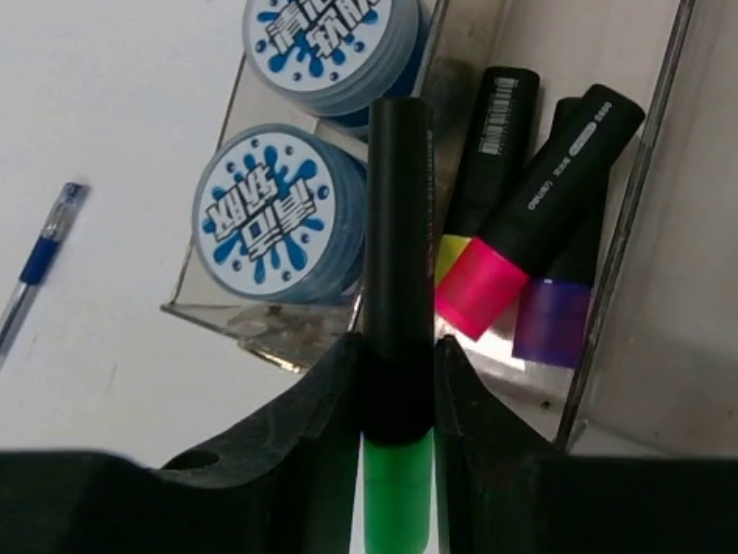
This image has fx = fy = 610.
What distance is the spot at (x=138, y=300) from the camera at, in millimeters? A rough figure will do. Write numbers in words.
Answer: Three hundred forty millimetres
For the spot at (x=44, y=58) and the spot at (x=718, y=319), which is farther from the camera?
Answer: The spot at (x=44, y=58)
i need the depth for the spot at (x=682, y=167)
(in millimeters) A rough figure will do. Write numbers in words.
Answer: Two hundred twenty-eight millimetres
